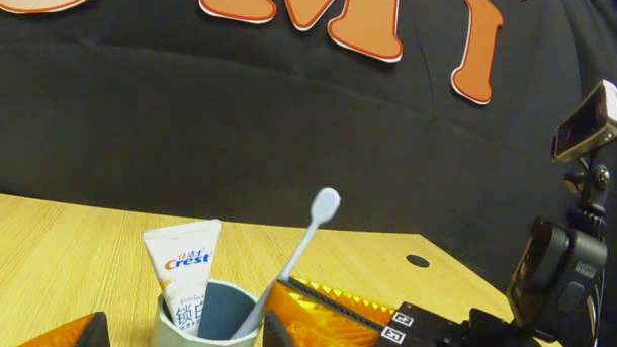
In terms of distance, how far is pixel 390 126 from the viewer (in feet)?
2.260

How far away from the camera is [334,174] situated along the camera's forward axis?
0.667 meters

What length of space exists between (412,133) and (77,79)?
0.692 metres

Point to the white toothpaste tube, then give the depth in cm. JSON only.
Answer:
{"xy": [184, 279], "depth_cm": 16.9}

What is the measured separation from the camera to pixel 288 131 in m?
0.606

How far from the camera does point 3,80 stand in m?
0.359

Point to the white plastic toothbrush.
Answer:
(324, 206)

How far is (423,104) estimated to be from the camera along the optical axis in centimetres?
71.6

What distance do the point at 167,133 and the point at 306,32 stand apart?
0.335 m

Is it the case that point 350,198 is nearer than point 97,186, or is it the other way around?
point 97,186

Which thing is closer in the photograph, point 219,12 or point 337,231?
point 219,12

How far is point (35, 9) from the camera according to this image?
0.345 metres

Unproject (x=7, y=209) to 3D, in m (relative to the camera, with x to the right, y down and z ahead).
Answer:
(-0.514, 0.071, 0.379)

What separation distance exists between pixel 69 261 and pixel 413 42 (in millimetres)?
806

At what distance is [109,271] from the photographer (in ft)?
1.146

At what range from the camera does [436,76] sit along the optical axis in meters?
0.711

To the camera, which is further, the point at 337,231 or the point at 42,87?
the point at 337,231

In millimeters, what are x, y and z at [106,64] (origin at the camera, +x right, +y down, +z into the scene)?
(-320, -219, 437)

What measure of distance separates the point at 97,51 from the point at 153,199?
328 millimetres
